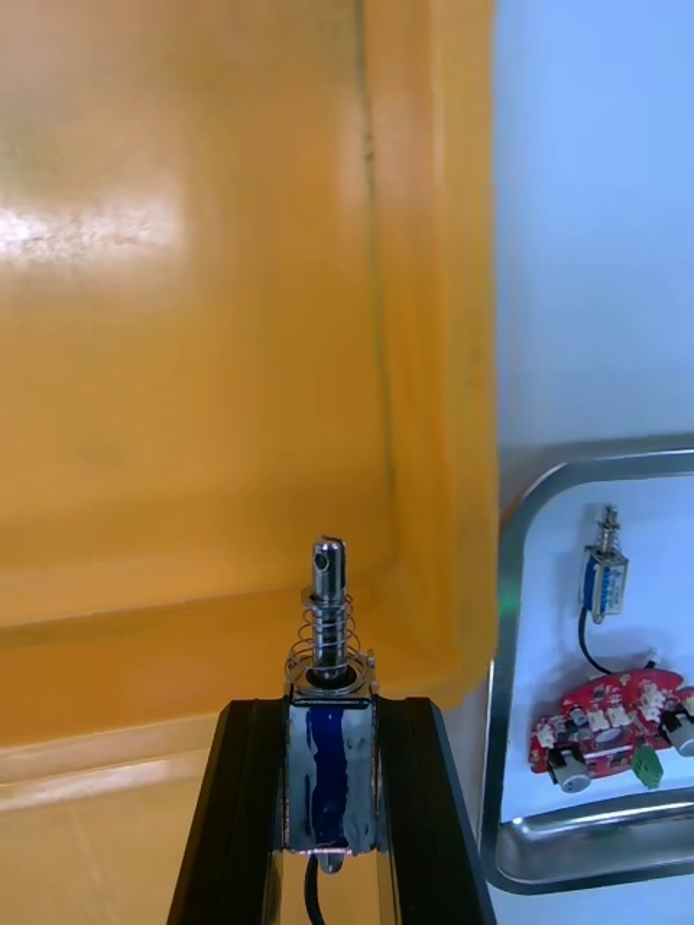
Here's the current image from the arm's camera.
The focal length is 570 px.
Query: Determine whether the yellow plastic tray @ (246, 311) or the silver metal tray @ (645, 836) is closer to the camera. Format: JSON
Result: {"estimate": "yellow plastic tray"}
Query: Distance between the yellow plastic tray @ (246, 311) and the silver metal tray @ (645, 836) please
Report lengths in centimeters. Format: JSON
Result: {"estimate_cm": 36.4}
